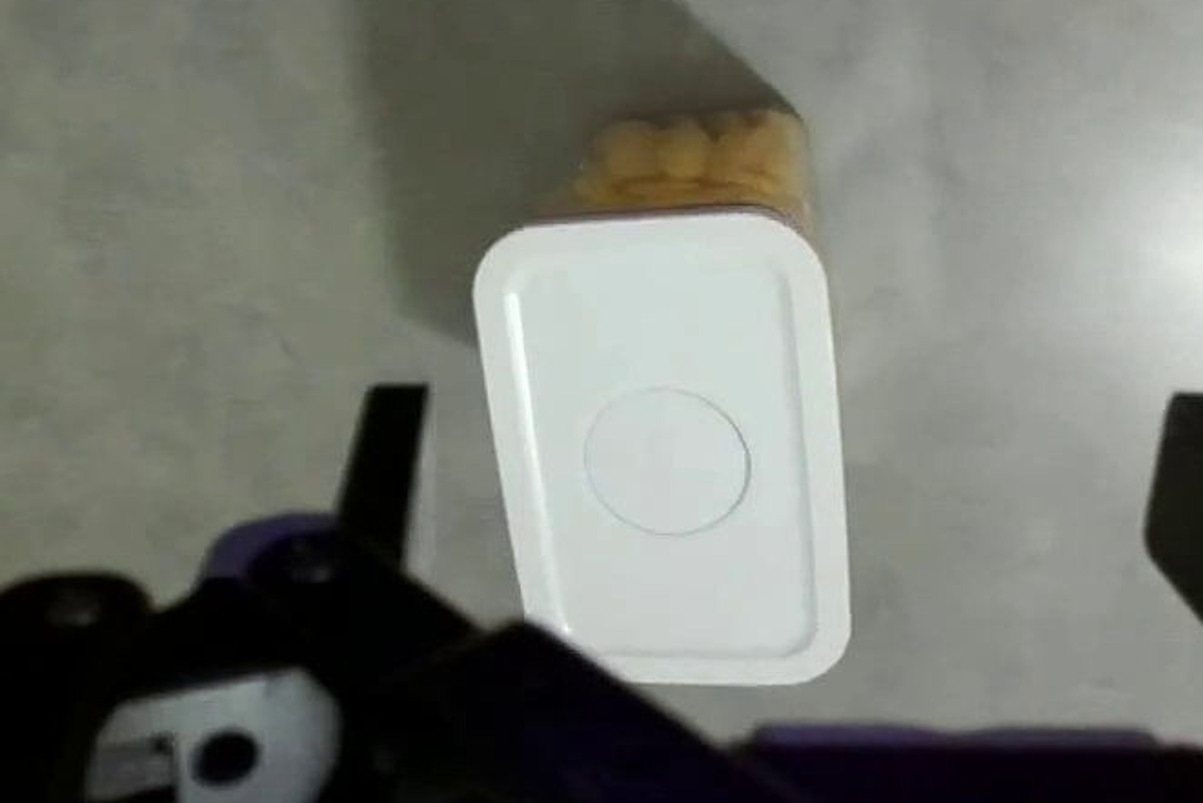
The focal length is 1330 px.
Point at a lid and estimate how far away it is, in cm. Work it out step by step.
Pixel: (654, 312)
Opposite edges: (499, 464), (839, 439)
Size in the image = √((839 − 499)² + (464 − 439)²) = 341 px
True size ≈ 10.6 cm
Distance = focal length × true size ÷ size in the image = 1330 × 10.6 ÷ 341 = 41.3 cm
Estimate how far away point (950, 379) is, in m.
0.556
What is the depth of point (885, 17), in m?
0.509
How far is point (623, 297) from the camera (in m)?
0.397
